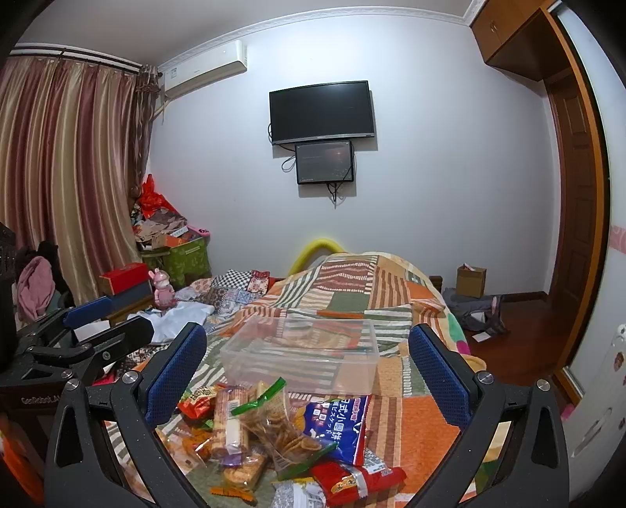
From the camera's viewpoint, the closer of the patchwork quilt at (411, 414) and the surface at (463, 170) is the patchwork quilt at (411, 414).
With the surface at (203, 411) set to zero depth, the surface at (283, 226) sits at 5.1ft.
Of the surface at (207, 269) and the surface at (270, 285), the one sitting further away is the surface at (207, 269).
